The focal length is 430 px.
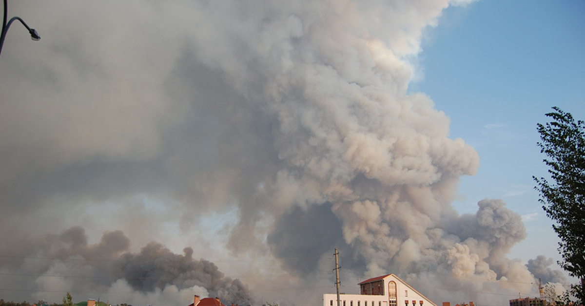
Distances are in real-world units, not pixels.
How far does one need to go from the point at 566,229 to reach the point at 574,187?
10.5 ft

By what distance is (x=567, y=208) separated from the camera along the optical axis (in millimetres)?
29156

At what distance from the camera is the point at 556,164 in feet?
97.0

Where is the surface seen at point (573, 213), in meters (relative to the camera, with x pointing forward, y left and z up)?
(28.78, -18.97, -4.06)

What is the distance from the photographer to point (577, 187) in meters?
28.1

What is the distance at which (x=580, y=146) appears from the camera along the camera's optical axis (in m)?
29.1

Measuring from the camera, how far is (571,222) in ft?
94.9

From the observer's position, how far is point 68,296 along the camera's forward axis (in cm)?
7038

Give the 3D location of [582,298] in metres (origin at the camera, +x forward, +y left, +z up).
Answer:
(27.70, -18.83, -9.49)

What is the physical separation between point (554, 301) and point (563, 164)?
39.5 m

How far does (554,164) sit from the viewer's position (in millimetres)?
29656

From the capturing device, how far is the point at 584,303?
27.4 metres

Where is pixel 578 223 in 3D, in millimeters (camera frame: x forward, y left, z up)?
(28438, -19099, -4698)

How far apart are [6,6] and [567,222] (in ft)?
114

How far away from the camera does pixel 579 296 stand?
1108 inches
